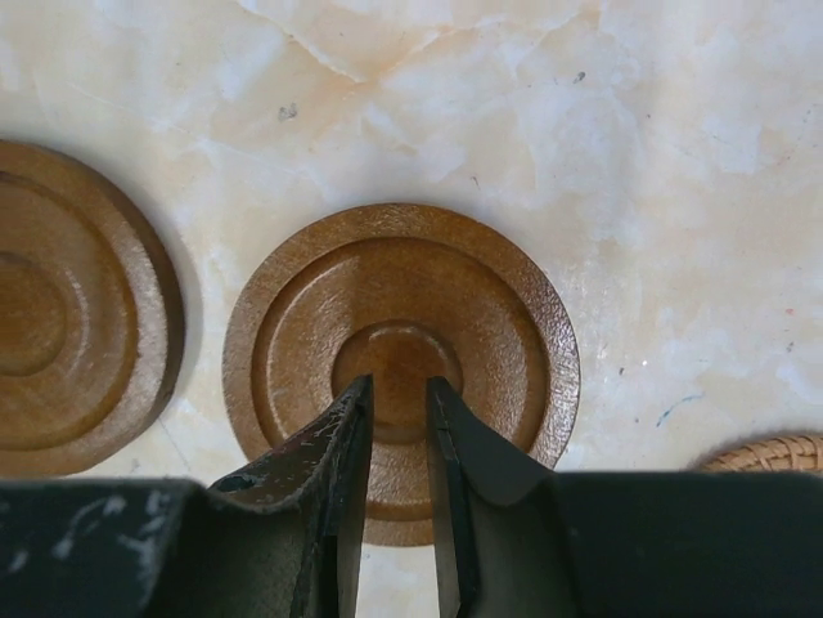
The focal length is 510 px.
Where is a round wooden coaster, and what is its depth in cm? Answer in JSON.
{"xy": [90, 292], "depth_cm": 15.4}
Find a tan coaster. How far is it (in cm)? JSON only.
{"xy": [799, 453], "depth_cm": 15.9}
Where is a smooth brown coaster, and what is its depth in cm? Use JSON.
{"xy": [401, 292], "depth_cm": 15.1}
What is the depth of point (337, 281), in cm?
15.1
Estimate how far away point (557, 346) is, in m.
0.150
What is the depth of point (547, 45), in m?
0.144
